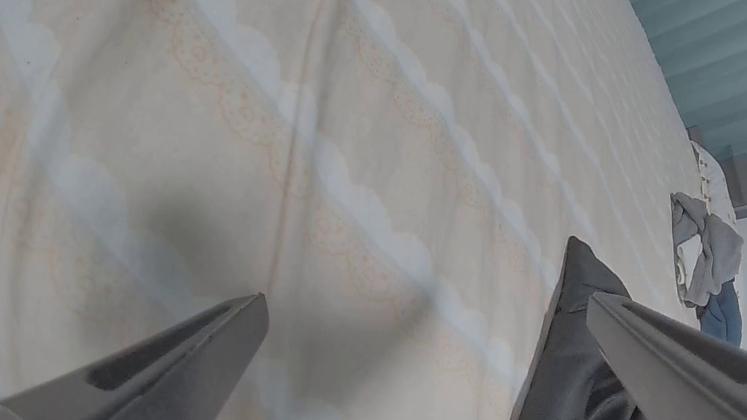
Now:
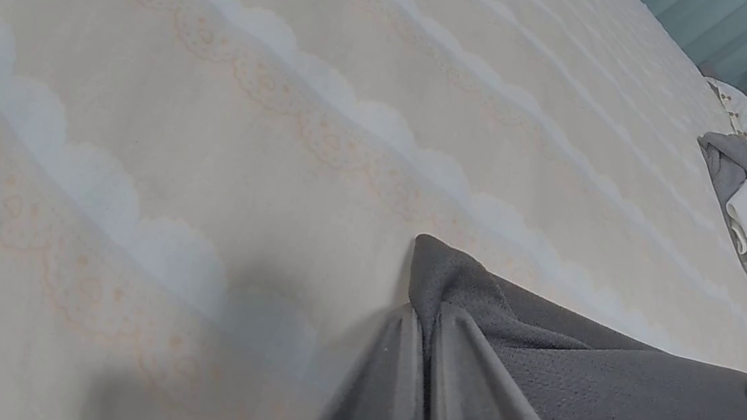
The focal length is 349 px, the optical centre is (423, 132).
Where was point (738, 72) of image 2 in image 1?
[721, 144]
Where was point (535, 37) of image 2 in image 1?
[598, 113]
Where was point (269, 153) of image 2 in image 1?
[528, 174]
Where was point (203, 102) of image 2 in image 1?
[510, 147]
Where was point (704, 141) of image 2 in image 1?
[674, 198]
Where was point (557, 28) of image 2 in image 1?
[608, 105]
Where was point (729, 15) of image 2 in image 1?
[728, 94]
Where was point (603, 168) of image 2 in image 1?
[617, 202]
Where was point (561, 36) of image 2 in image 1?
[609, 112]
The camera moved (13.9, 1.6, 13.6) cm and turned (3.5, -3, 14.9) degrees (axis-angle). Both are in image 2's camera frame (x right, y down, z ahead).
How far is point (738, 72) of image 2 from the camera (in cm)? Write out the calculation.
In image 1: (721, 144)
Lens distortion: too large to triangulate
Estimated depth ~ 126.8 cm
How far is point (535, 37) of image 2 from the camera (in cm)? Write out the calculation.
In image 1: (598, 113)
Lens distortion: too large to triangulate
Estimated depth ~ 25.1 cm
